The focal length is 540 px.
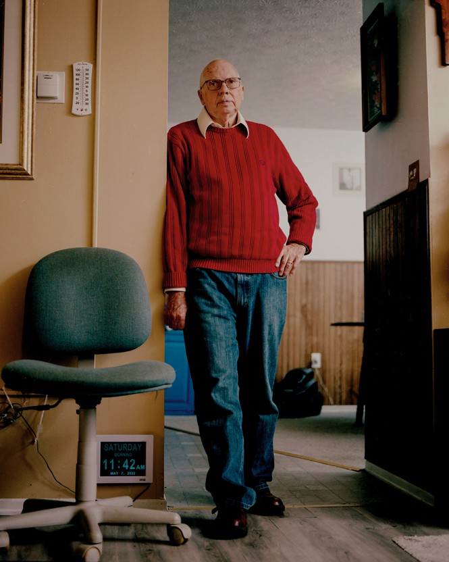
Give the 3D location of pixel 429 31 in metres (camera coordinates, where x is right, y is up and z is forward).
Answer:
(0.78, 0.94, 2.06)

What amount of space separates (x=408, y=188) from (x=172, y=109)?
9.83ft

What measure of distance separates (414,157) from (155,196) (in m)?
1.04

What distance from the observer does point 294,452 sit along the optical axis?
3012 mm

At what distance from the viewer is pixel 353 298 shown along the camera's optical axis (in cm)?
509

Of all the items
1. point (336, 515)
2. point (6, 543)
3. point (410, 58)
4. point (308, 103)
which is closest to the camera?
point (6, 543)

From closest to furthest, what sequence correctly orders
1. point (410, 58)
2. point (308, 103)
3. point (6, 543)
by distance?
point (6, 543) → point (410, 58) → point (308, 103)

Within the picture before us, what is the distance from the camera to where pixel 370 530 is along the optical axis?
1678 millimetres

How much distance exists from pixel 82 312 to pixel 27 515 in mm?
603

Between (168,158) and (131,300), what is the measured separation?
56 centimetres

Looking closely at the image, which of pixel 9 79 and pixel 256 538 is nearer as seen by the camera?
pixel 256 538

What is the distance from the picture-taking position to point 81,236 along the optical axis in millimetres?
1919

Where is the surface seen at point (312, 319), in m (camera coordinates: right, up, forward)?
(0.81, -0.35, 5.04)

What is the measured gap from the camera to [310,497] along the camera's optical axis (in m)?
2.06

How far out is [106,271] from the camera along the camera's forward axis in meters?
1.77

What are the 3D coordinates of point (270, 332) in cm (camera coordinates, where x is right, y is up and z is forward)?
(16, -18, 184)

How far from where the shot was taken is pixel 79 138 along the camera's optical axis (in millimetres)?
1938

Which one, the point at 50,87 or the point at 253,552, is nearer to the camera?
the point at 253,552

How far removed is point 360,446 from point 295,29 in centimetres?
259

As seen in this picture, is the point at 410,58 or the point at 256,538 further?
the point at 410,58

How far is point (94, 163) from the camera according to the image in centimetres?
193

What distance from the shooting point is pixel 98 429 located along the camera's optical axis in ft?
6.21

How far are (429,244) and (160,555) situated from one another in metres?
1.39
